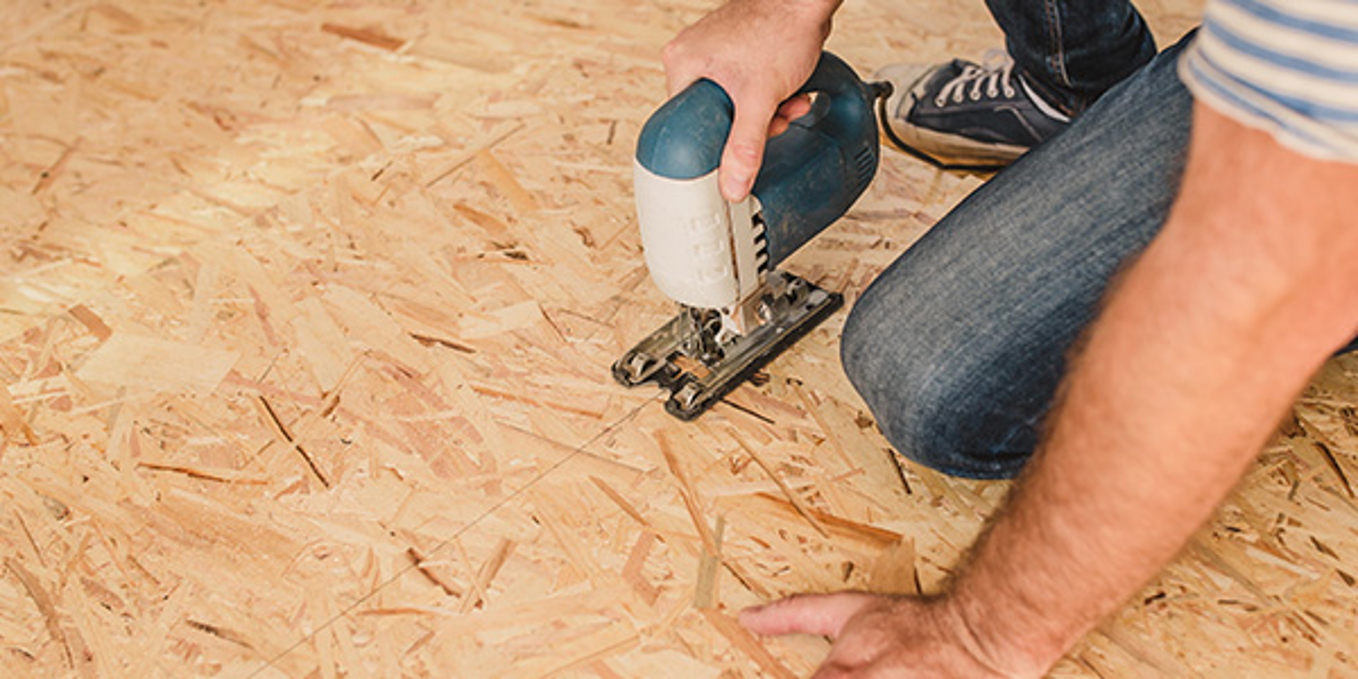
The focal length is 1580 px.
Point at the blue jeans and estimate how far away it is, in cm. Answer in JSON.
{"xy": [1015, 284], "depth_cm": 90.5}
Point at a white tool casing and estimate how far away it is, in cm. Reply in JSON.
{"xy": [695, 238], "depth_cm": 92.4}
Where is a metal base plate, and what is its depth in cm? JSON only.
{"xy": [729, 356], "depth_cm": 103.6}
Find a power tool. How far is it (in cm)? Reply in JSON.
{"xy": [741, 234], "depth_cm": 94.1}
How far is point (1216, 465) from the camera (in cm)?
68.7
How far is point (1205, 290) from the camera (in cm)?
66.1
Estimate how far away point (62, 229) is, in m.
1.215
